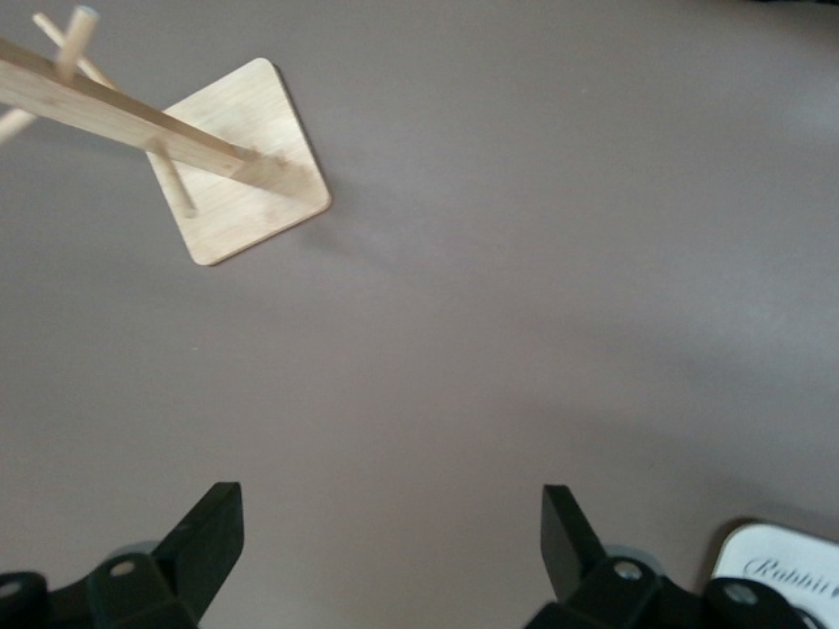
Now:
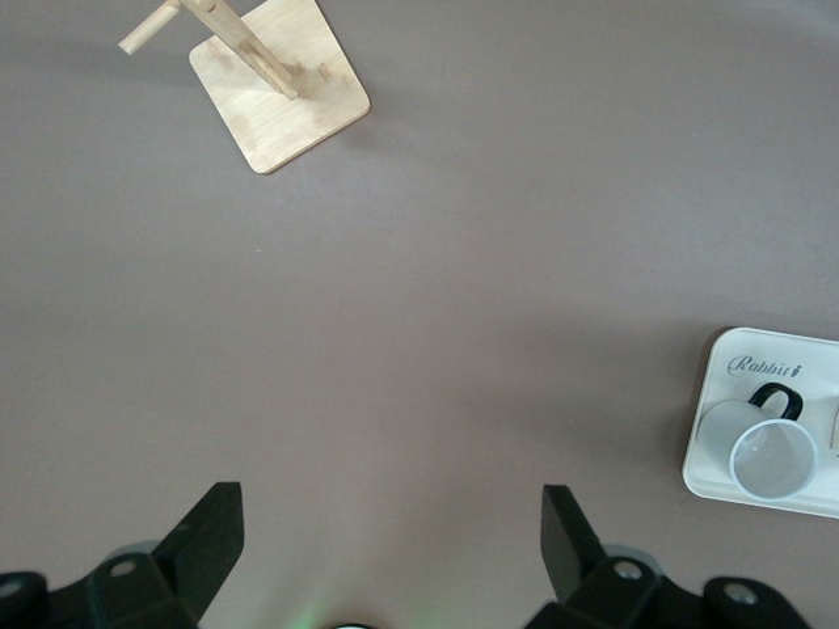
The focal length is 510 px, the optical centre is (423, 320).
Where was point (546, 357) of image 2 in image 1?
[513, 519]
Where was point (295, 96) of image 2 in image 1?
[246, 183]
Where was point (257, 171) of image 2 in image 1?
[198, 262]
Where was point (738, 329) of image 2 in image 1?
[766, 523]
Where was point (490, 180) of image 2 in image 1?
[464, 301]
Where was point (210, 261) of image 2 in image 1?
[142, 355]
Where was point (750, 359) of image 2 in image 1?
[780, 564]
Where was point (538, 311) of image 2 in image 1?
[508, 463]
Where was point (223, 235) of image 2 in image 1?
[158, 328]
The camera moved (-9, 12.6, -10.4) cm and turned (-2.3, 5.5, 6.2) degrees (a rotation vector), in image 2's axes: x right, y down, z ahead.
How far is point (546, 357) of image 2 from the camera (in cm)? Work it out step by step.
In image 1: (513, 519)
Lens distortion: small
Without the rotation = (513, 519) rotated by (2.3, -5.5, -6.2) degrees = (482, 485)
Parallax in y = 485 - 357 = 128 px
Pixels from centre = 485 - 320 = 165 px
Depth = (focal length * move down - pixels from centre * move ahead) / parallax = (510 * 12.6 - 165 * (-10.4)) / 128 = (6426 - (-1716)) / 128 = 8142 / 128 = 63.6 cm
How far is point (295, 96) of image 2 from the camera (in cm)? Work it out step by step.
In image 1: (246, 183)
Lens distortion: small
Without the rotation = (246, 183) rotated by (2.3, -5.5, -6.2) degrees = (171, 179)
Parallax in x = 171 - 295 = -124 px
Pixels from centre = 171 - 423 = -252 px
Depth = (focal length * move right - pixels from centre * move ahead) / parallax = (510 * (-9) - (-252) * (-10.4)) / (-124) = (-4590 - 2620.8) / (-124) = -7210.8 / (-124) = 58.2 cm
